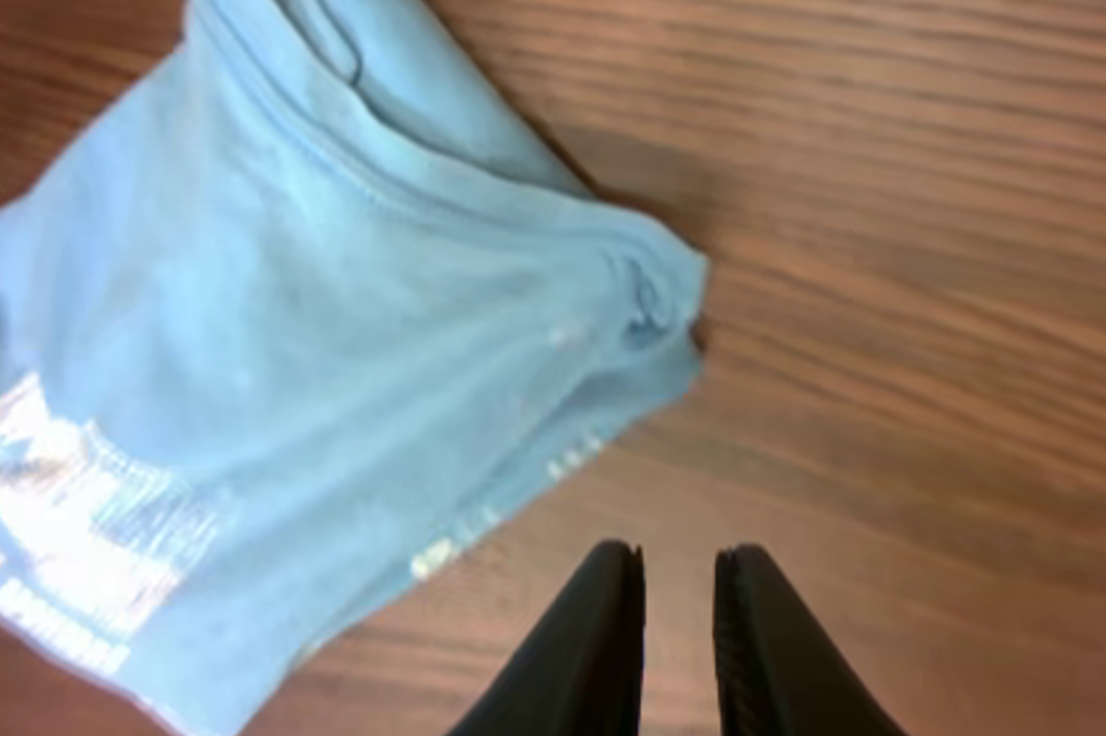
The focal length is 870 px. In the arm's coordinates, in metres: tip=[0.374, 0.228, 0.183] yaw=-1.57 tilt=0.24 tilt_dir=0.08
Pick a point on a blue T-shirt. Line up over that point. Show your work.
Blue T-shirt: at (307, 320)
Spot straight below the gripper: (690, 280)
Gap right in the image ≈ -0.115 m
Gap up in the image ≈ -0.010 m
Image right, in the arm's axes = (cos(yaw), sin(yaw)) = (cos(-1.57), sin(-1.57)) = (0.001, -1.000)
Image up, in the arm's axes = (-sin(yaw), cos(yaw)) = (1.000, 0.001)
Move = gap right · image right + gap up · image up = -0.115 · (0.001, -1.000) + (-0.010) · (1.000, 0.001) = (-0.010, 0.115) m
New position = tip + move = (0.374, 0.228) + (-0.010, 0.115) = (0.364, 0.343) m
Distance to move = √((-0.010)² + 0.115²) = 0.115 m
Lined up already (within 0.02 m)? 0.115 ≥ 0.02, so no
